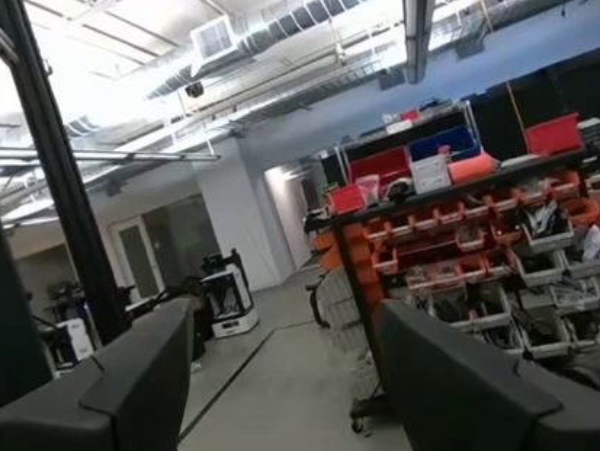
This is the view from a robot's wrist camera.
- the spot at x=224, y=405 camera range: 11.2 feet
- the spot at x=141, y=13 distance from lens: 11.2 feet
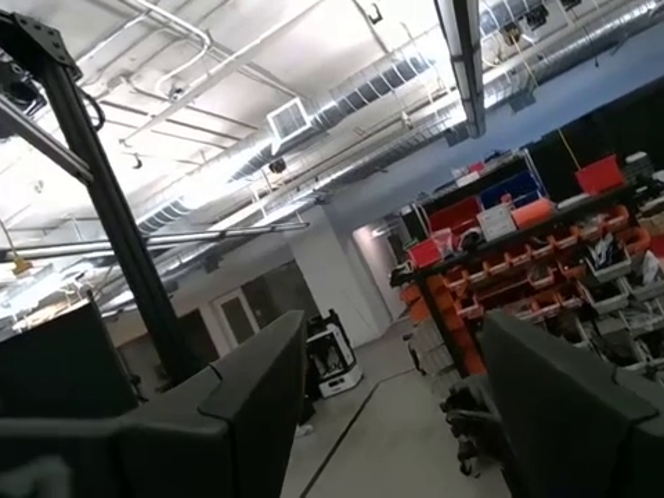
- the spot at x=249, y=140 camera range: 13.8 feet
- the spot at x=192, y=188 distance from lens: 14.4 feet
